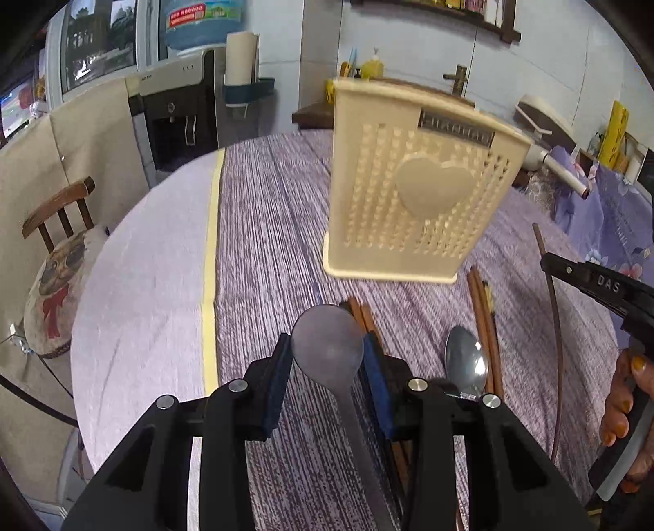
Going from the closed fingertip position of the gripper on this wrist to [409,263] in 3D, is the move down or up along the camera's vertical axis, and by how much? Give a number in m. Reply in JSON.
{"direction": "up", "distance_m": 0.044}

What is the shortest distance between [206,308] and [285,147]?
1.175 feet

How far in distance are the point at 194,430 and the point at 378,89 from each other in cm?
16.9

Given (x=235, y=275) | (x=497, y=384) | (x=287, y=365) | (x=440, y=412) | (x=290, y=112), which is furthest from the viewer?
(x=290, y=112)

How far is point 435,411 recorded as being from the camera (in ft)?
0.207

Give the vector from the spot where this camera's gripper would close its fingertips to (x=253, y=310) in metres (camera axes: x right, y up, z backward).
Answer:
(-0.058, 0.007, -0.060)

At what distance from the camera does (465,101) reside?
55.2 cm

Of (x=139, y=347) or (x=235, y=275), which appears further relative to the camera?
(x=235, y=275)

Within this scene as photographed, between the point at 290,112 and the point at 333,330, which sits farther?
the point at 290,112

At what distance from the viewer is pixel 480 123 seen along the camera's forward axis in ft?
0.358

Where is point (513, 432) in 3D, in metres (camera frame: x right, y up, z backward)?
(0.054, -0.046, -0.046)

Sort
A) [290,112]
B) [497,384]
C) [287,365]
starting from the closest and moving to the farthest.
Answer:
[287,365], [497,384], [290,112]

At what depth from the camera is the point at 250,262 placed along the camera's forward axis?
22.4 centimetres

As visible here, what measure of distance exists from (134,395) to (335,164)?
0.217 metres

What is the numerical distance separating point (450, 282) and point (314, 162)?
285mm

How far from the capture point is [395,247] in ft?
0.639

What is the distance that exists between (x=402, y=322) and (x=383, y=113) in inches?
5.99

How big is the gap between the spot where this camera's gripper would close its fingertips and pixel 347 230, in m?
0.088

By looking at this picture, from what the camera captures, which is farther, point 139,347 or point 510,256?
point 510,256

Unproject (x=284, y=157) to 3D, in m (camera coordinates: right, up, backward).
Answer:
(-0.073, 0.200, -0.391)

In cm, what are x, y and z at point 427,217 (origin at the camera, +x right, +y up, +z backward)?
(7.2, 4.1, -16.9)

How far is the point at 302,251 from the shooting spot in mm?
238

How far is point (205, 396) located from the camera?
5.49 inches

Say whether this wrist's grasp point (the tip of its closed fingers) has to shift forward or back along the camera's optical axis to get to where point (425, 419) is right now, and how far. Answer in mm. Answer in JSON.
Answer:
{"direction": "back", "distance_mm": 70}

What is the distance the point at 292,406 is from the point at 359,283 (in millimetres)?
118

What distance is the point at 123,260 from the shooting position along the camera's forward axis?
0.693 feet

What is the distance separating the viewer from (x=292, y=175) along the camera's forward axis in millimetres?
337
